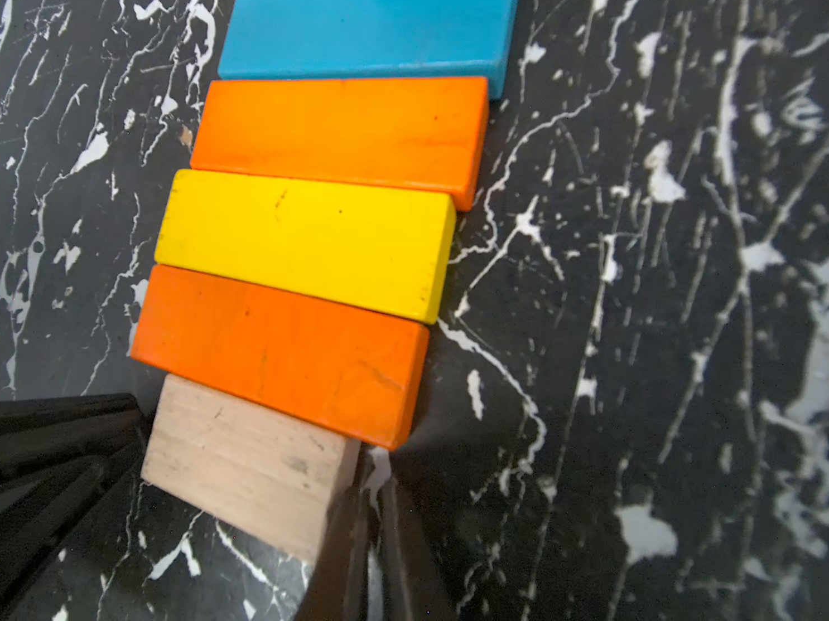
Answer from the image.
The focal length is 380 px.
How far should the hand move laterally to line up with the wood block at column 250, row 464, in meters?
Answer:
0.032 m left
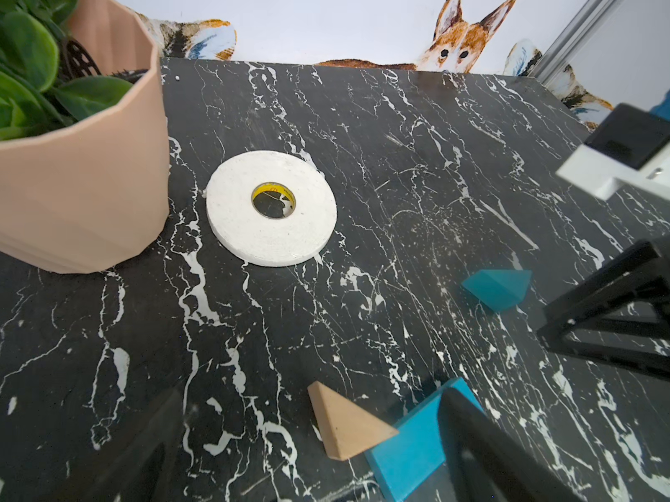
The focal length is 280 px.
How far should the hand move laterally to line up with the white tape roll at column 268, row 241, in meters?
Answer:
0.037 m left
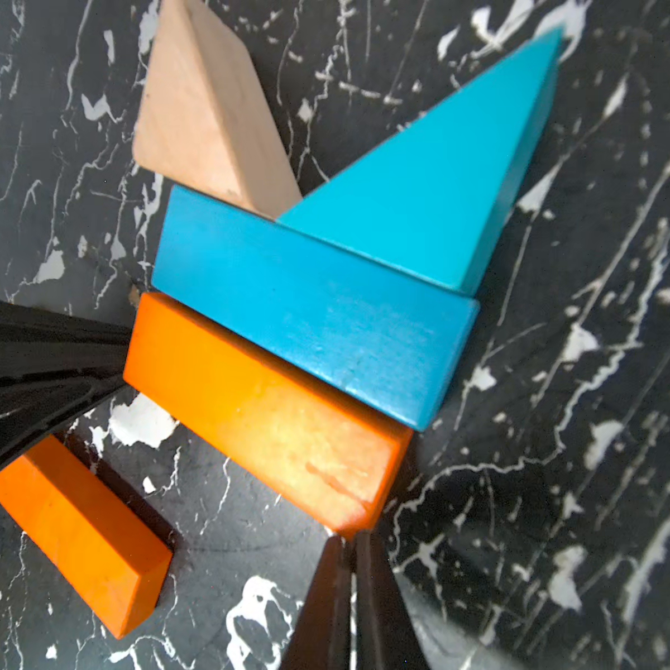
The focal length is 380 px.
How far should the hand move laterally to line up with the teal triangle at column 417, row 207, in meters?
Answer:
0.010 m right
